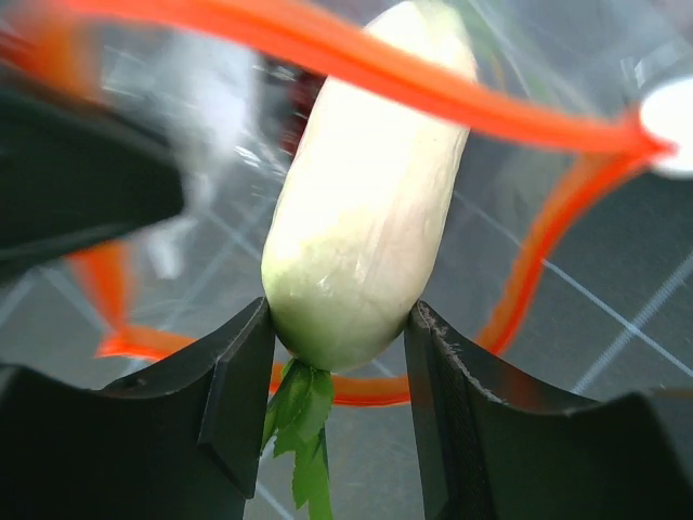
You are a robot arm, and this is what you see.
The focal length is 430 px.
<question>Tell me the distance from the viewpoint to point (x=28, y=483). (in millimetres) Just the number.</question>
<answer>37</answer>
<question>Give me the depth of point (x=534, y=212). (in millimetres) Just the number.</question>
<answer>242</answer>
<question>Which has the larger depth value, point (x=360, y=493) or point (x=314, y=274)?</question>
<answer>point (x=360, y=493)</answer>
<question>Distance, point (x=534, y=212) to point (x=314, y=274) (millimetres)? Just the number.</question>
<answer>172</answer>
